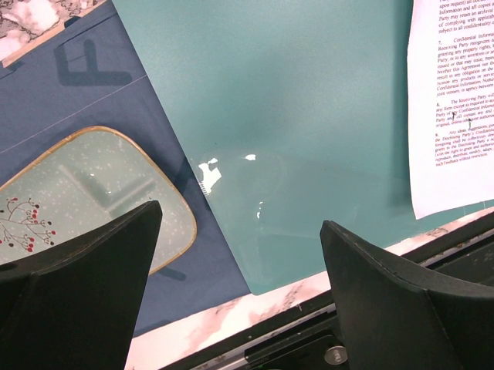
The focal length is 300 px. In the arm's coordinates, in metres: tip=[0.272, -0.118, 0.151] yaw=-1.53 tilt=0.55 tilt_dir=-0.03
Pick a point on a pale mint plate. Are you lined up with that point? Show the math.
Pale mint plate: pixel (95, 176)
Where the gripper would land: (236, 164)
Error right in the picture ≈ -0.124 m
Error up in the picture ≈ -0.008 m
Picture right, in the arm's axes = (cos(yaw), sin(yaw)) = (cos(-1.53), sin(-1.53)) = (0.041, -0.999)
Picture up, in the arm's axes = (-sin(yaw), cos(yaw)) = (0.999, 0.041)
Move = error right · picture right + error up · picture up = -0.124 · (0.041, -0.999) + (-0.008) · (0.999, 0.041) = (-0.013, 0.124) m
New position = tip + move = (0.272, -0.118) + (-0.013, 0.124) = (0.259, 0.006) m
Length of the move = √((-0.013)² + 0.124²) = 0.125 m
Lined up (within 0.02 m)? 0.125 ≥ 0.02, so no
